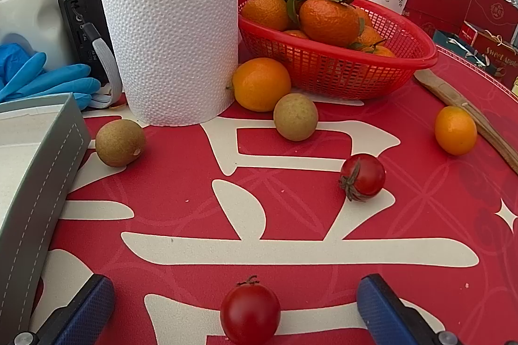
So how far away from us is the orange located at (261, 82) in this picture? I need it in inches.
6.1 in
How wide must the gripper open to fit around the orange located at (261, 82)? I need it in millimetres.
34 mm
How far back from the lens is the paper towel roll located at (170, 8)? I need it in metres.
0.112 m
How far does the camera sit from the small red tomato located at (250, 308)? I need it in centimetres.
9.0 cm
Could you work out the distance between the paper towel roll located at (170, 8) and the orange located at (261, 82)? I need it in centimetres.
6.7 cm
